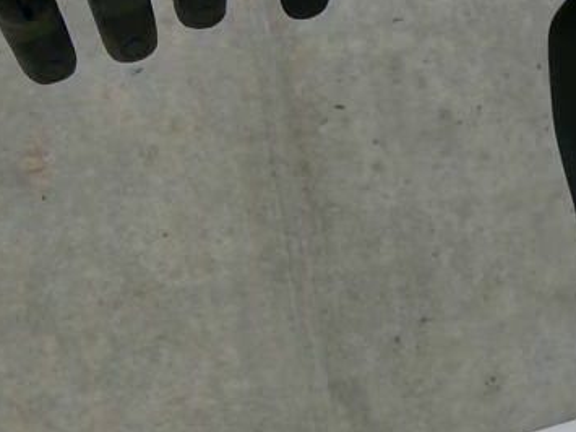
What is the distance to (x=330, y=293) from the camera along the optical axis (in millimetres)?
711

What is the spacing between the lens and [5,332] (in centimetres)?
64.1

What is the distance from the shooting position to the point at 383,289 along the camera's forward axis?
0.724 metres

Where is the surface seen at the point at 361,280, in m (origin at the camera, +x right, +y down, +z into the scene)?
(0.083, 0.073, 0.719)

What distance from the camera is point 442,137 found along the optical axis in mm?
746

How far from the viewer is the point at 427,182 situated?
2.428ft

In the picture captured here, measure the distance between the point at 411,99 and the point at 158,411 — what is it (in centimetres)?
44.6

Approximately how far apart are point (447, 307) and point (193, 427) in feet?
1.047

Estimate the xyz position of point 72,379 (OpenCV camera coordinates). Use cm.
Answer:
(-21.9, 16.7, 65.2)

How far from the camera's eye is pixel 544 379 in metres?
0.764

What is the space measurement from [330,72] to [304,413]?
38.2cm

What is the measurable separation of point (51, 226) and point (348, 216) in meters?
0.311

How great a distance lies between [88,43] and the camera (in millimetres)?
666

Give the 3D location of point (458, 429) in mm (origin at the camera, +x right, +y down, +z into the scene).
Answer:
(204, 256, 737)

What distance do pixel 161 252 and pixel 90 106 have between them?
0.164m

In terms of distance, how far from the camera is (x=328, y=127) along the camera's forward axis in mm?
717

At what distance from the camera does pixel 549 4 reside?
0.782m

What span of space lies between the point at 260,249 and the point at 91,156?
0.197 m
